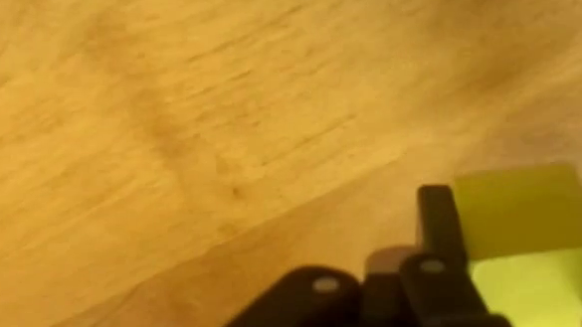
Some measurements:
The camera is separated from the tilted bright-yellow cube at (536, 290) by 145 millimeters.
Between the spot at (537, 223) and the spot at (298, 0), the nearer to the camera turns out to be the spot at (537, 223).
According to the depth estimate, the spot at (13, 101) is 219 millimeters from the camera.
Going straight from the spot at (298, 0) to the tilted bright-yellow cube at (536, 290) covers 91 millimeters.
